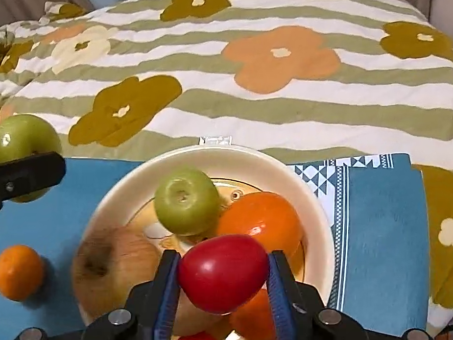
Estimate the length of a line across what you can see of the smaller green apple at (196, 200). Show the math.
Physical size ≈ 5.0 cm
Edges: (165, 229), (214, 184)
Size in pixels = sqrt((214 - 165)^2 + (229 - 184)^2) = 67 px
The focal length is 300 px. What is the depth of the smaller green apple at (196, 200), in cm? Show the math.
Depth = focal length * physical size / size in pixels = 300 * 5.0 / 67 = 22.4 cm
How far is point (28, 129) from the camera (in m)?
0.141
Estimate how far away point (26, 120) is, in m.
0.142
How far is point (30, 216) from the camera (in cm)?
30.7
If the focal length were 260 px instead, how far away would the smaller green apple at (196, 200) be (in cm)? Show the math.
Depth = focal length * physical size / size in pixels = 260 * 5.0 / 67 = 19.4 cm
